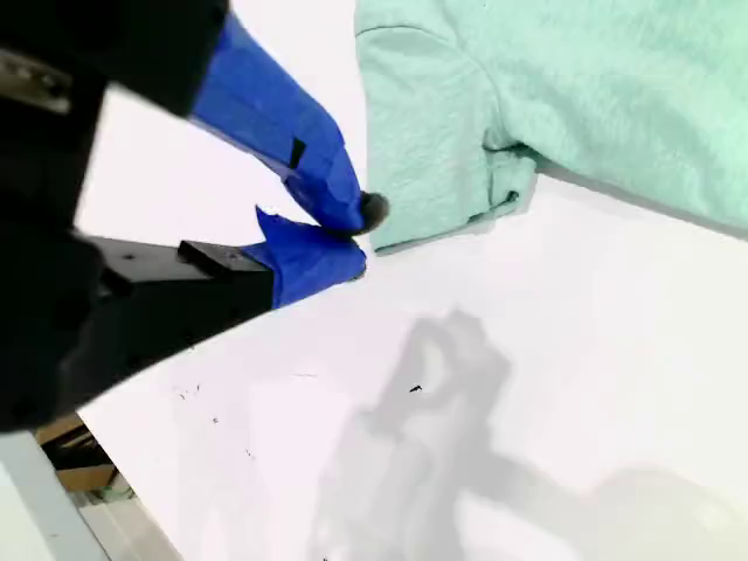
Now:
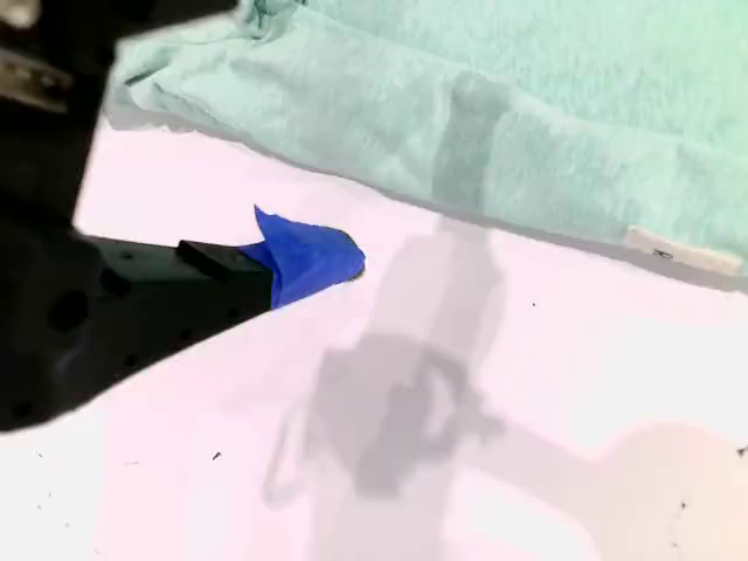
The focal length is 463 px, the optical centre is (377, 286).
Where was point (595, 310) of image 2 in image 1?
out of view
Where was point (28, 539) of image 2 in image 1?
[166, 429]
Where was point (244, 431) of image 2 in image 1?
[479, 371]
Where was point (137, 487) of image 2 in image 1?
[311, 405]
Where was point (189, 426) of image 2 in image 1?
[394, 352]
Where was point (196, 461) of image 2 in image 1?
[401, 391]
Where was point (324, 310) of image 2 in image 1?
[622, 247]
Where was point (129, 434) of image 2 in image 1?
[302, 347]
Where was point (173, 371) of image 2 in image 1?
[373, 288]
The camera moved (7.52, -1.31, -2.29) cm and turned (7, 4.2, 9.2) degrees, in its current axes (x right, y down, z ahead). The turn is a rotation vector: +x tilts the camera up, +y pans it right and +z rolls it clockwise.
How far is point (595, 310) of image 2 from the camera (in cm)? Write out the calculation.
Match in image 1: out of view, so can't triangulate
Estimated depth ≈ 10.9 cm
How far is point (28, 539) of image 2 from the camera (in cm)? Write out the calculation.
Match in image 1: (166, 429)
Lens distortion: small
Without the rotation = (166, 429) rotated by (-7, -4.2, -9.2) degrees = (144, 539)
Shift in x = 144 − 28 = 116 px
Pixels from centre = 144 − 377 = -233 px
Depth = (focal length × move right − pixels from centre × move ahead) ÷ shift = (463 × 7.52 − (-233) × (-2.29)) ÷ 116 = (3481.76 − 533.57) ÷ 116 = 2948.19 ÷ 116 = 25.4 cm
